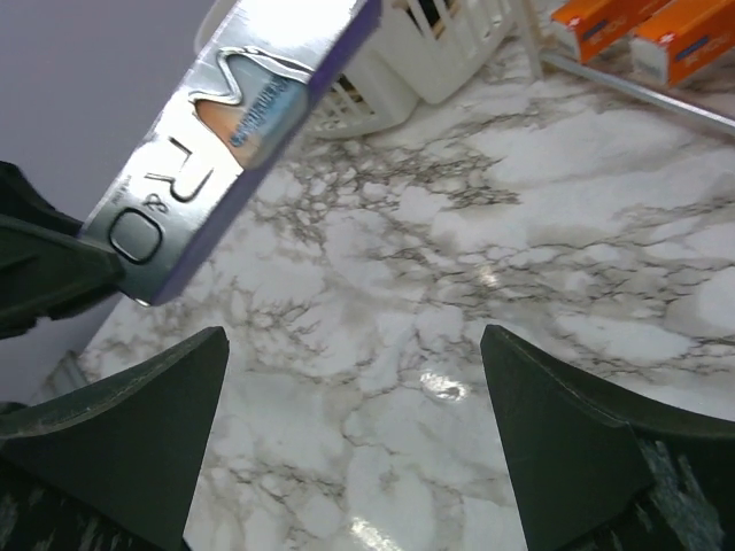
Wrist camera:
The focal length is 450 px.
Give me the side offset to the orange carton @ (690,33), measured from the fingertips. right: 20.9 cm
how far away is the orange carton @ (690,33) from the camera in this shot roughly 28.0 cm
